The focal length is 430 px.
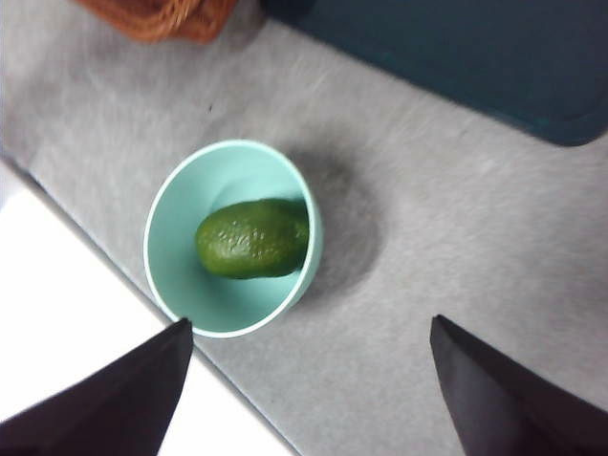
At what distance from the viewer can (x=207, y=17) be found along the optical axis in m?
0.335

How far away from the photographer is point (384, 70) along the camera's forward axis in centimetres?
29.2

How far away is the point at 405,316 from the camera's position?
26.2cm

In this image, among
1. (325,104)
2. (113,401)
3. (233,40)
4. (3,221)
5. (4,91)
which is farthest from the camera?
(4,91)

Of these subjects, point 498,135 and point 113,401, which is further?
point 498,135

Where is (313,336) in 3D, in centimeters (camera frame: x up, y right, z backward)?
(-7.2, 0.6, -28.5)

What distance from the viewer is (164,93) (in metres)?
0.375

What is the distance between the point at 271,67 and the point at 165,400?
28.3 centimetres

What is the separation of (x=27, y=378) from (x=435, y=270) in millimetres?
365

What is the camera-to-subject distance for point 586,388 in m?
0.219

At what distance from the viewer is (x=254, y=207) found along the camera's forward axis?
26.7 centimetres

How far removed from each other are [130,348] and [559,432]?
0.336m

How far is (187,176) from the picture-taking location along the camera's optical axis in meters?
0.287

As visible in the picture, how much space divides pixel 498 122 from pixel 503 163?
1.03 inches

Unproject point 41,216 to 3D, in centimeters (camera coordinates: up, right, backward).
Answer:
(1.1, -24.9, -41.6)

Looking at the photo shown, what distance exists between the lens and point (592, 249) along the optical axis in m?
0.228

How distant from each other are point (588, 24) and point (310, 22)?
0.180 meters

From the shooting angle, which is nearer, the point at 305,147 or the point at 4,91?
the point at 305,147

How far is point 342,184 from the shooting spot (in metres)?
0.294

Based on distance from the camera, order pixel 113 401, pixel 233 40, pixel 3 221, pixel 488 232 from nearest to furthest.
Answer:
pixel 113 401 < pixel 488 232 < pixel 233 40 < pixel 3 221

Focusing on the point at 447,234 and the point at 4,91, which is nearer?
the point at 447,234

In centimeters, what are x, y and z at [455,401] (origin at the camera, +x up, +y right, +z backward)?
(-4.2, 3.7, -10.5)

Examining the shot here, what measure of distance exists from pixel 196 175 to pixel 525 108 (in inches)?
8.16
